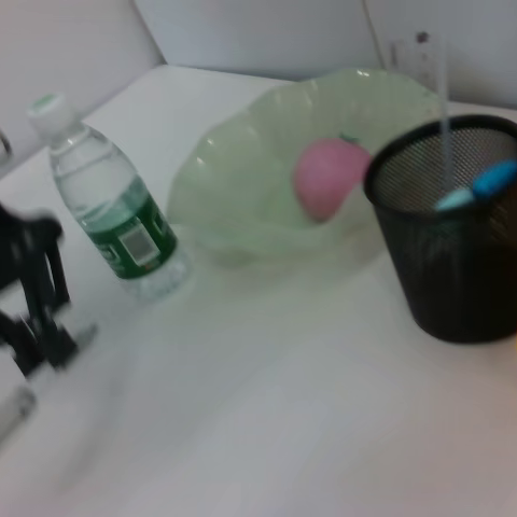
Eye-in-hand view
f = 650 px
Q1. I'm about to grab the bottle. How wide is it? Measure in centimetres.
A1. 5.6 cm

Q2. I'm curious how long the bottle is. Measure in centimetres.
A2. 17.8 cm

Q3. Give me the range from the camera to the pale green fruit plate. Measure in centimetres.
A3. 57.2 cm

Q4. How far away from the viewer does the bottle sit? Measure in centimetres.
A4. 47.6 cm

Q5. Not the pixel distance, the real one: how far is the bottle at (x=105, y=194) from the pale green fruit plate at (x=232, y=191)? Measure in centimetres.
A5. 13.7 cm

